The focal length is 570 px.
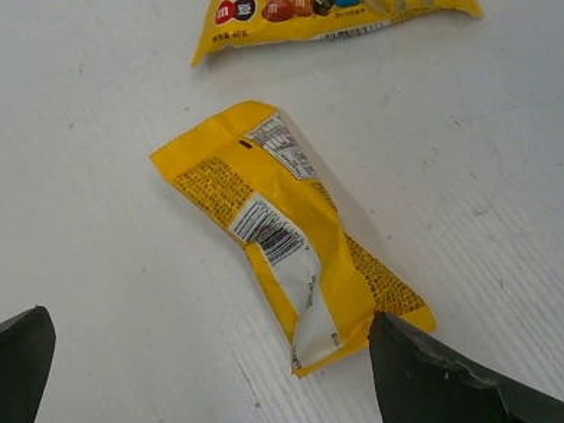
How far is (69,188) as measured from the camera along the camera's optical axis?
31.0 cm

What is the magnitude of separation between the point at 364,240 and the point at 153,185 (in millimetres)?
113

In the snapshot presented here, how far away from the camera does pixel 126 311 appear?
287 millimetres

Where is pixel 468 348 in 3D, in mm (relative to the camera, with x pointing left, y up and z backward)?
(-78, -58, -239)

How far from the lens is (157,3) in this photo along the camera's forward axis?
31.3 centimetres

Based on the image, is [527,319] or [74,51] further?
[74,51]

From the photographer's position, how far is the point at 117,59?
315 millimetres

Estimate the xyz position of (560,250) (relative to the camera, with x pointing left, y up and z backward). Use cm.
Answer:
(-11.2, -1.6, -23.7)

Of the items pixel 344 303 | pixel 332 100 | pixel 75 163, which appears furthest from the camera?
pixel 75 163

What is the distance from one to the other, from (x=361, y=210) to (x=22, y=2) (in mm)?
246

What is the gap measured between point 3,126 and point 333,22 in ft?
0.669

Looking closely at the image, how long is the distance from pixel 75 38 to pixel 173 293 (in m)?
0.162

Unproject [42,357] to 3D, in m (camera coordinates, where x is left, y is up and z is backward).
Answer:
(0.060, -0.036, -0.135)

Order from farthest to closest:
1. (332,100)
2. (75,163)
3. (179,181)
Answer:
(75,163)
(332,100)
(179,181)

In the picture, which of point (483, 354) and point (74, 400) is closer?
point (483, 354)

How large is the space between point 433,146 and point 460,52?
0.142 ft

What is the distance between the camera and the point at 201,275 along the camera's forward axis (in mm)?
279

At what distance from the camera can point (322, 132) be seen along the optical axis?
0.274 meters

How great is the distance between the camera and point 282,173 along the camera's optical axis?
245 millimetres

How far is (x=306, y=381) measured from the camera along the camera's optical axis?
0.836 feet

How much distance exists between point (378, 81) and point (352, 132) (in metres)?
0.026

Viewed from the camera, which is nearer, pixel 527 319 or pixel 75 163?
pixel 527 319

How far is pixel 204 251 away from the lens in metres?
0.280
